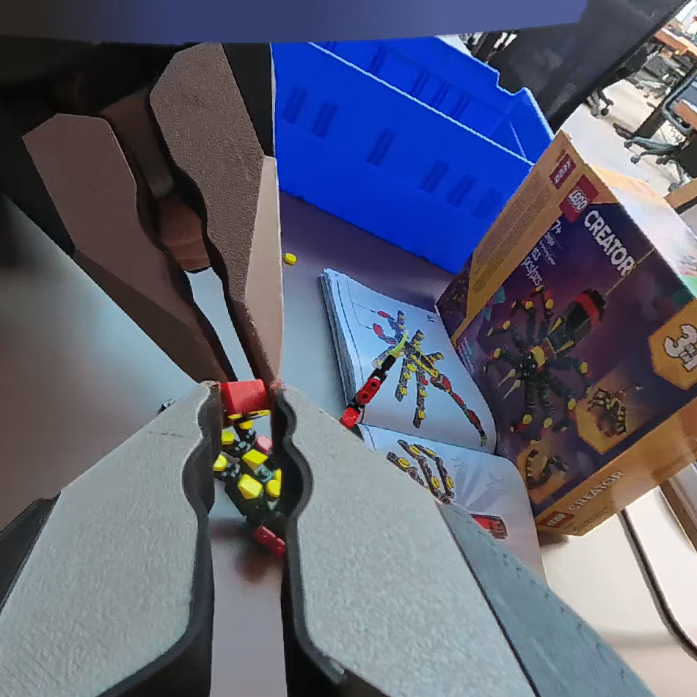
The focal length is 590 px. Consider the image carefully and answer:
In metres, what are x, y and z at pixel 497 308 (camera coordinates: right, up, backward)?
(0.092, 0.021, -0.417)

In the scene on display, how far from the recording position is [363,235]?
512 millimetres

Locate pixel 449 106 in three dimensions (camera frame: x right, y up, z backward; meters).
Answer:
(0.088, 0.228, -0.651)

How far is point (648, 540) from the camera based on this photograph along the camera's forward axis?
40.2 cm

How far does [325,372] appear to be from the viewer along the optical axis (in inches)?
14.20

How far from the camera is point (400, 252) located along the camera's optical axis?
524 millimetres

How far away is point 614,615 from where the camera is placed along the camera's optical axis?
1.110 feet

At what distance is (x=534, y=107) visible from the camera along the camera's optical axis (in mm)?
615

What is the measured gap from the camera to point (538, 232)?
399 mm

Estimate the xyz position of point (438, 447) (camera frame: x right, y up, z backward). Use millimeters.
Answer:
(48, -59, -348)

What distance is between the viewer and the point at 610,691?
0.068 m

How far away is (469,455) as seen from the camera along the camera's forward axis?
1.160 feet
